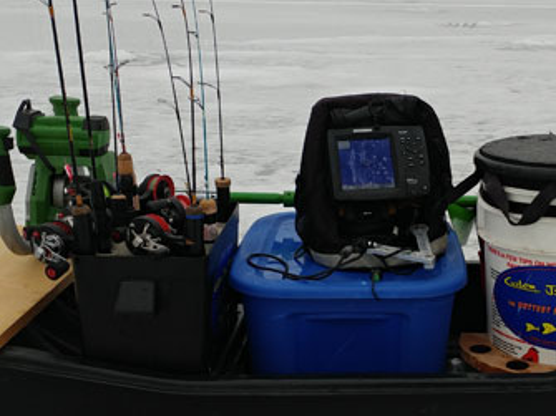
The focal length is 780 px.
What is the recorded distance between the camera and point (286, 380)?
171 centimetres

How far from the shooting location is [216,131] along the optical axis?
5.35m

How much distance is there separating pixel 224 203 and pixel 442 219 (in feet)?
1.78

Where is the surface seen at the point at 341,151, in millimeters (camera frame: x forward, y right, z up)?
(1857, 150, 134)

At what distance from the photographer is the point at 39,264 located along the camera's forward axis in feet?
6.81

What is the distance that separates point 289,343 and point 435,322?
1.13ft

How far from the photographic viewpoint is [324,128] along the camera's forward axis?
6.12ft

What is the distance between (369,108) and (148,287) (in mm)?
669

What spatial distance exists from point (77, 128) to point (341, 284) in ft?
2.63

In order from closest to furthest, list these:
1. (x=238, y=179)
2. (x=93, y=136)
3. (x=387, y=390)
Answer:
(x=387, y=390), (x=93, y=136), (x=238, y=179)

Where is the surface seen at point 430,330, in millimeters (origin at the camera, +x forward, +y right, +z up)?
(1802, 353, -284)

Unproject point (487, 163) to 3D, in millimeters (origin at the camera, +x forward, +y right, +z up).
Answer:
(1806, 486, 104)

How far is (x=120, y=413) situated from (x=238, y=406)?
270mm

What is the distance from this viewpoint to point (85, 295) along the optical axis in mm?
1732

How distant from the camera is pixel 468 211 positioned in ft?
7.04

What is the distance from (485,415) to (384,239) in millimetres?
464

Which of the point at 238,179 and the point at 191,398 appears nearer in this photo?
the point at 191,398

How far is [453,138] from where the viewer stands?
488 cm

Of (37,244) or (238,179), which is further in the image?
(238,179)

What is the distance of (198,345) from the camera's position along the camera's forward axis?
68.6 inches

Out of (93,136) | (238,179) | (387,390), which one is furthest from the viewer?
(238,179)

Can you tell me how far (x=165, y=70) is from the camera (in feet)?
27.3
